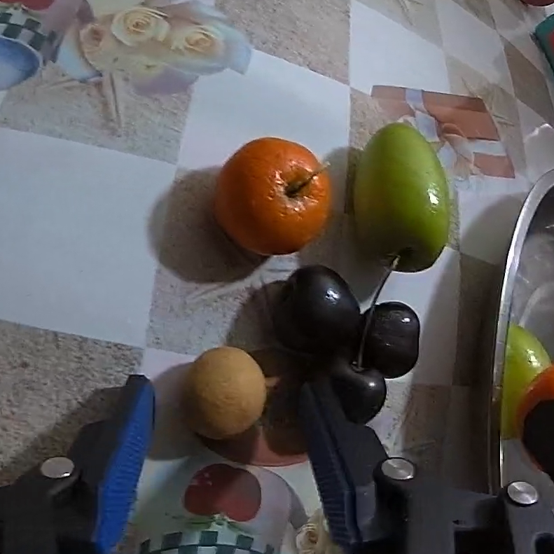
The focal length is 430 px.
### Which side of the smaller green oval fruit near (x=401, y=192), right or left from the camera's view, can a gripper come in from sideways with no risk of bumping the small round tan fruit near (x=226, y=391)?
right

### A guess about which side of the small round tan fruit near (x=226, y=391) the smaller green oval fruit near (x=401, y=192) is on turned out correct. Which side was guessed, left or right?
right

